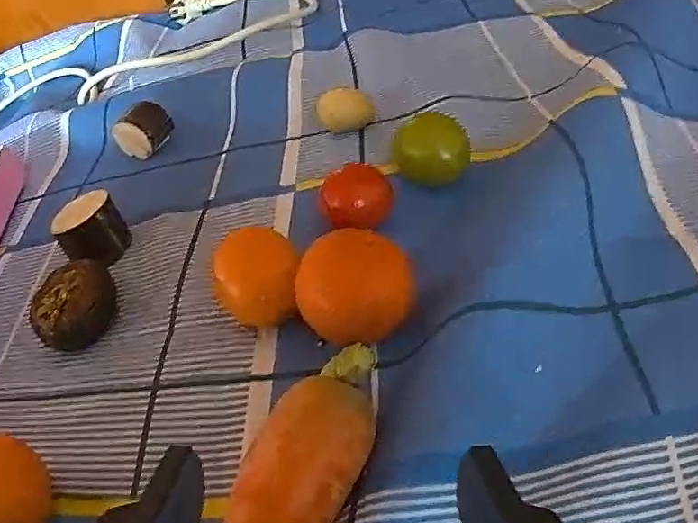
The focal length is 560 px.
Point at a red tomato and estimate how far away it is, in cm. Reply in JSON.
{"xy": [358, 197], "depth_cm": 21.4}
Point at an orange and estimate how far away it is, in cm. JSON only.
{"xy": [352, 283], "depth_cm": 17.0}
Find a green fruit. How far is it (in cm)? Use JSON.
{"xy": [428, 148], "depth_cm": 21.9}
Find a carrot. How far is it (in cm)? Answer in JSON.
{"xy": [307, 453], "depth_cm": 14.2}
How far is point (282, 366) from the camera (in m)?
0.19
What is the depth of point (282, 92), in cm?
32.2
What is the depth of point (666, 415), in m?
0.14
